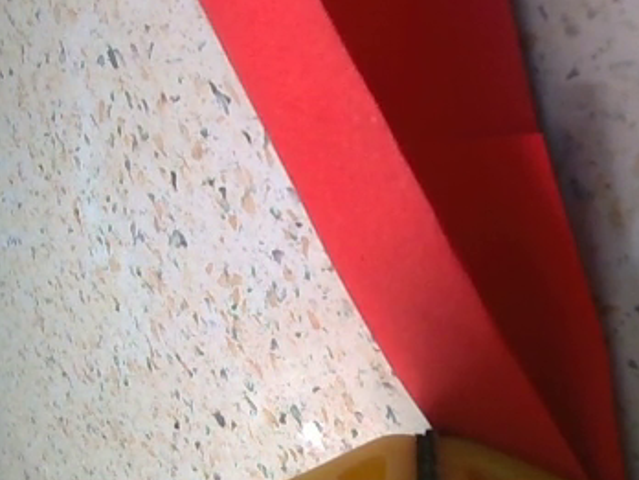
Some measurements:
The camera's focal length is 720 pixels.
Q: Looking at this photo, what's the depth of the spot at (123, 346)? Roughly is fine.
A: Approximately 7 in
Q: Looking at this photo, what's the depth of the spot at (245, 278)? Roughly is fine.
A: Approximately 5 in
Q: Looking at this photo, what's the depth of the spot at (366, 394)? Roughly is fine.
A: Approximately 4 in
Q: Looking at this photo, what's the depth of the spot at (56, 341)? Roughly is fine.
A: Approximately 9 in
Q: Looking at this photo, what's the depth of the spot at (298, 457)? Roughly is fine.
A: Approximately 5 in
